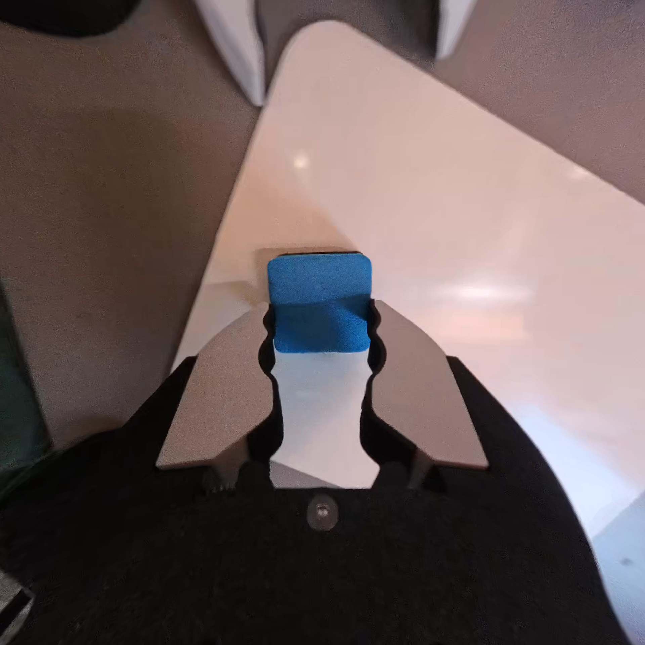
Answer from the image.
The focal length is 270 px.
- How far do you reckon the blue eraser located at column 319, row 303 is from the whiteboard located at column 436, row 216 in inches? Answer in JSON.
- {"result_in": 3.0}
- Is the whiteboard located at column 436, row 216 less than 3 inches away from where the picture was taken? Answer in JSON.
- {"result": false}
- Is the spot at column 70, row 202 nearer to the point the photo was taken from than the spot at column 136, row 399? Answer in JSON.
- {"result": true}
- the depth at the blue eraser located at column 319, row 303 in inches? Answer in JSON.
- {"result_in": 5.3}
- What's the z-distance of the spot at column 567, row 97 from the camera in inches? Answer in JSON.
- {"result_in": 4.9}
